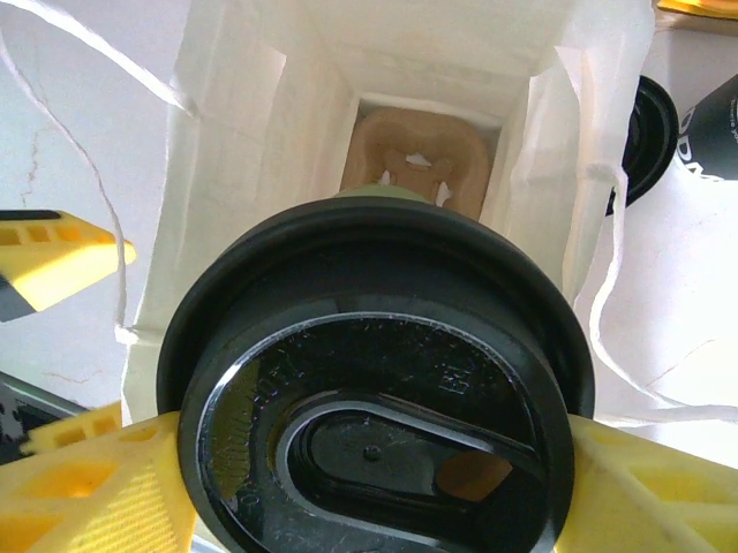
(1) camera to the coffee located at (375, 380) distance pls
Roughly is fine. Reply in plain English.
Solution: The coffee located at (375, 380) sits 81 millimeters from the camera.
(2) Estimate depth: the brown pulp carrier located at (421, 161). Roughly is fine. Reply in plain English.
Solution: Measured from the camera, the brown pulp carrier located at (421, 161) is 344 millimeters away.
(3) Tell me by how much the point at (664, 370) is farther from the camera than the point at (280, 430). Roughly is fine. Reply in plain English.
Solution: Along the optical axis, the point at (664, 370) is offset behind the point at (280, 430) by 287 millimeters.
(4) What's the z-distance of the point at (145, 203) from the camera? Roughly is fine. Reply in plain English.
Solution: Seen from the camera, the point at (145, 203) lies at a depth of 413 millimeters.
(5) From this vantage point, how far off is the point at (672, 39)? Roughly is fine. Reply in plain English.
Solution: The z-distance from the camera to the point at (672, 39) is 351 millimeters.
